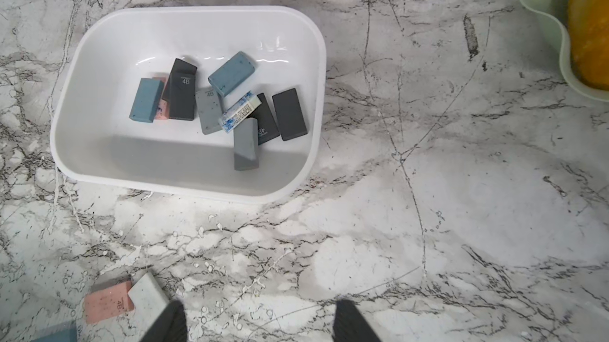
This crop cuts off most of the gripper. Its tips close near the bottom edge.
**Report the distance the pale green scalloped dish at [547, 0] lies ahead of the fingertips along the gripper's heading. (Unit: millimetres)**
approx. 230 millimetres

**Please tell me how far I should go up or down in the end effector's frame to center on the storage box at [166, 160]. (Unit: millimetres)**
down: 72 millimetres

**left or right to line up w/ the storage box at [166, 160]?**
left

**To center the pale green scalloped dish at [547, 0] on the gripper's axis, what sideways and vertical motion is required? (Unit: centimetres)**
right: 24.4 centimetres, then up: 7.4 centimetres

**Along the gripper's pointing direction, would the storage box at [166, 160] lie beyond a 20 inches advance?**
no

